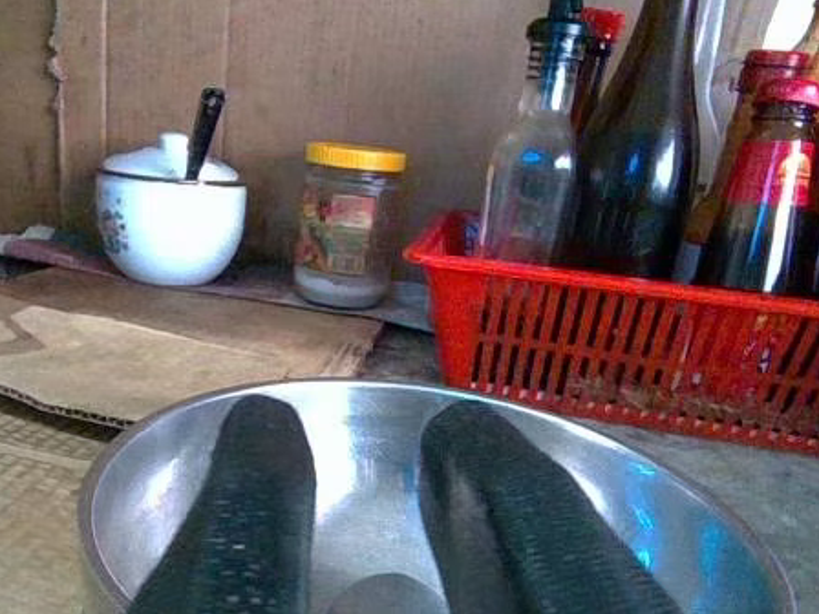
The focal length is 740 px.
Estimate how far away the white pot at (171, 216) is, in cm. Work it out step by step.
True size ≈ 11.6 cm
Edges: (171, 134), (171, 285)
Apparent size = 285 - 134 = 151 px
Depth = focal length · true size / apparent size = 740 · 11.6 / 151 = 56.8 cm
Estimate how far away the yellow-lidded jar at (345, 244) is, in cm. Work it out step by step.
True size ≈ 11.3 cm
Edges: (339, 305), (357, 145)
Apparent size = √((357 - 339)² + (305 - 145)²) = 161 px
Depth = focal length · true size / apparent size = 740 · 11.3 / 161 = 51.9 cm
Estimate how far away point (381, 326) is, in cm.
52.3
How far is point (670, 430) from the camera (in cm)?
39.3
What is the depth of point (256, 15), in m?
0.586
